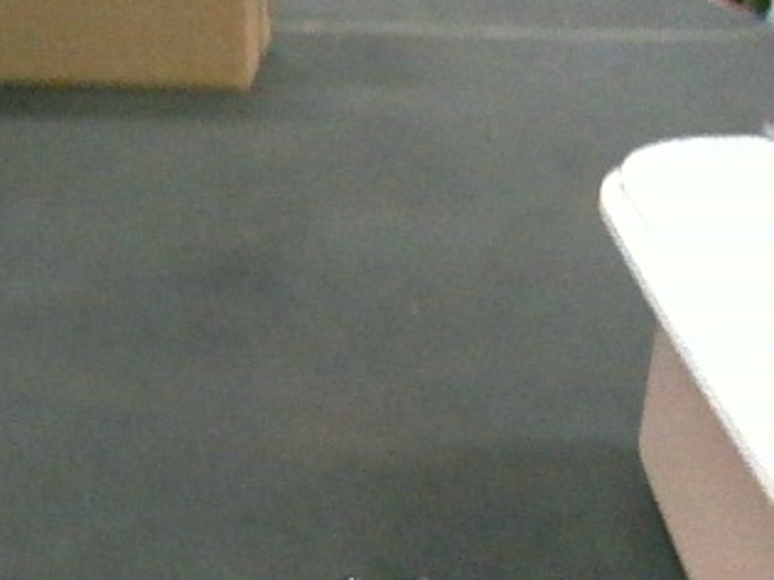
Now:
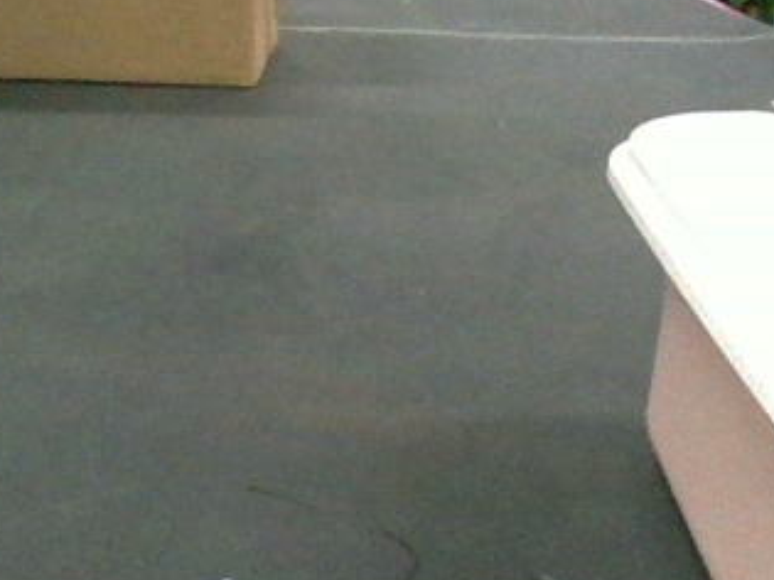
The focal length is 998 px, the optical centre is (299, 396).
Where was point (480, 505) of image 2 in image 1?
[474, 534]
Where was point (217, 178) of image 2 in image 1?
[210, 188]
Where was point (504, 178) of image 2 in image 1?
[498, 185]
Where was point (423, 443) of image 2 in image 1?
[417, 469]
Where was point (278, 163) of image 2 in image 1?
[272, 171]
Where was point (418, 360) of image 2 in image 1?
[412, 380]
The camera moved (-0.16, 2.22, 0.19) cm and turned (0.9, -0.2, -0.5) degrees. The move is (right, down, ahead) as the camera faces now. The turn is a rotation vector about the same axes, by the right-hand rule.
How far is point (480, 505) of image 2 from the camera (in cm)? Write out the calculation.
Match in image 1: (474, 534)
Lens distortion: small
Without the rotation = (474, 534) rotated by (-0.9, 0.2, 0.5) degrees = (477, 552)
Shift in y = 552 - 505 = 47 px
Pixels from centre = 552 - 396 = 156 px
Depth = (focal length · move down - pixels from centre · move ahead) / shift = (998 · 2.22 - 156 · 0.19) / 47 = (2215.56 - 29.64) / 47 = 2185.92 / 47 = 46.5 cm
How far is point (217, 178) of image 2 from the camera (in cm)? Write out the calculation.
Match in image 1: (210, 188)
Lens distortion: small
Without the rotation = (210, 188) rotated by (-0.9, 0.2, 0.5) degrees = (216, 204)
Shift in y = 204 - 178 = 26 px
Pixels from centre = 204 - 396 = -192 px
Depth = (focal length · move down - pixels from centre · move ahead) / shift = (998 · 2.22 - (-192) · 0.19) / 26 = (2215.56 - (-36.48)) / 26 = 2252.04 / 26 = 86.6 cm
